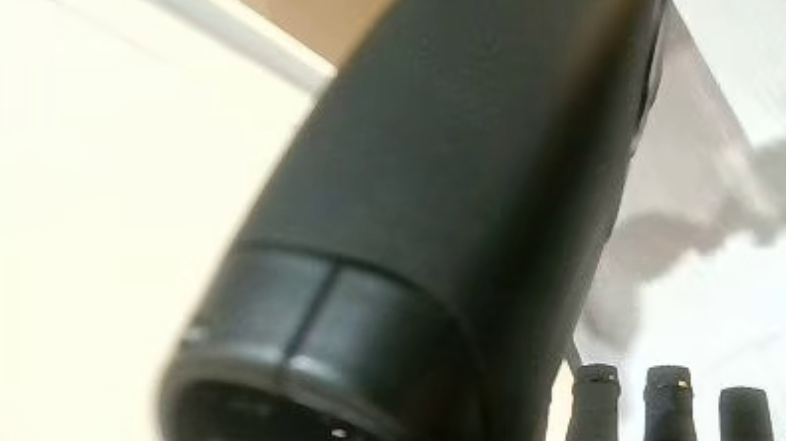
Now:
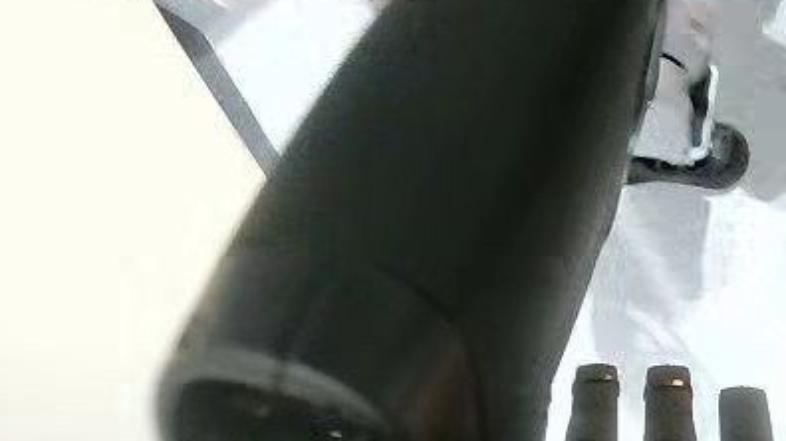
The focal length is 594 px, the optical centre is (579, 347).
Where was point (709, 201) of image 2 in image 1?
out of view
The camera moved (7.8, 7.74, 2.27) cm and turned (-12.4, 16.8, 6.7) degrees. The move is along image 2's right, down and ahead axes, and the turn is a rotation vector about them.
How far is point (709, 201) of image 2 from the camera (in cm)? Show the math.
Match in image 1: out of view, so can't triangulate
Estimated depth ≈ 62.5 cm
